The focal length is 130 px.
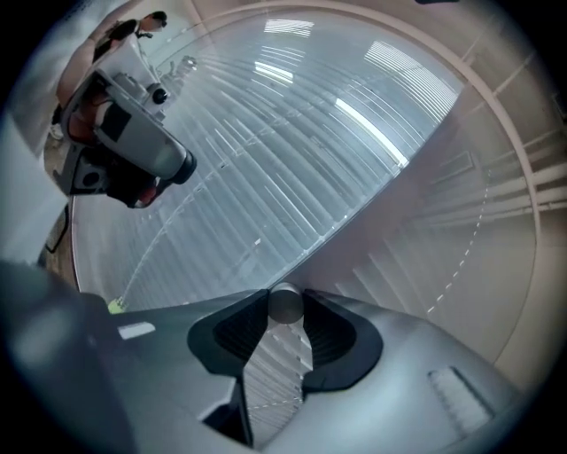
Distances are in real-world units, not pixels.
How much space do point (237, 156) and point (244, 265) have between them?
5.34 inches

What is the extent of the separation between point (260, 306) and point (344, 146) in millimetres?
191

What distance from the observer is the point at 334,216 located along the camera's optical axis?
13.7 cm

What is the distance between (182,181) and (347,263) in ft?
0.51

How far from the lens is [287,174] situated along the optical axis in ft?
0.48

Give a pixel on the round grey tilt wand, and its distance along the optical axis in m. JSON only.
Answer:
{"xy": [283, 304], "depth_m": 0.106}

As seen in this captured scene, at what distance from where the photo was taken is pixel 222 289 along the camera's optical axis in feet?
0.47

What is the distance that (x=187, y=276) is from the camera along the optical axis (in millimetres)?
152

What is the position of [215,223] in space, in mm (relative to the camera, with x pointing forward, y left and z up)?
(153, 84, 1)

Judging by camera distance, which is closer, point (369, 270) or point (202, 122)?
point (369, 270)

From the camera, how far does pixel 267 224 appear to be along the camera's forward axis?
0.14 metres

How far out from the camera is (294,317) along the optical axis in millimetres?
104

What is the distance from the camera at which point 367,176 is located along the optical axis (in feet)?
0.45

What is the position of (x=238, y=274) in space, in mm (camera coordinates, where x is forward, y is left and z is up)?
(143, 52, -57)

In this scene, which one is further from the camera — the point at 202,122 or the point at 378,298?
the point at 202,122

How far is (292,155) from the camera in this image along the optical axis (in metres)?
0.15

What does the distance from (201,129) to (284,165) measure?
16.3 cm
